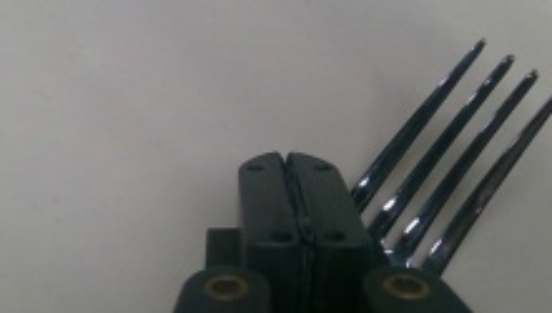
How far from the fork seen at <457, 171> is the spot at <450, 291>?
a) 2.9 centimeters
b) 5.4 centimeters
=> b
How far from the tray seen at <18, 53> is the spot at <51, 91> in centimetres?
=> 1.2 centimeters
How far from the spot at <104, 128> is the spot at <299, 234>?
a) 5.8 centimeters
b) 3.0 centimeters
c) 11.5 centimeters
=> a
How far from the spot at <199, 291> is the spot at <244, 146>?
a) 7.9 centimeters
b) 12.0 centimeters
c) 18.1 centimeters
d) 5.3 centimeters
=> d
